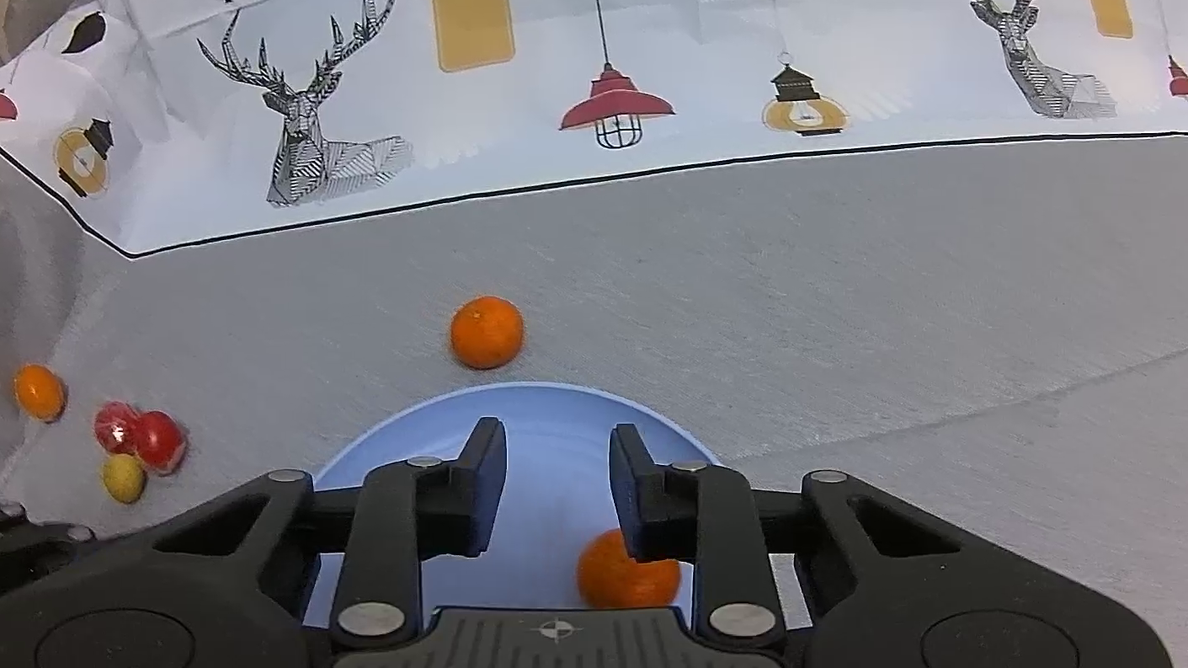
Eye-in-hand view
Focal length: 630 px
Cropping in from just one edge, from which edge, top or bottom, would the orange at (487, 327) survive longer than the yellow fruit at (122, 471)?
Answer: Bottom
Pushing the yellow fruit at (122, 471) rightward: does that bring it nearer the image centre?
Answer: Yes
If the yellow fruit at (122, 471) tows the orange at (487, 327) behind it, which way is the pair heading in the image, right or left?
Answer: Left
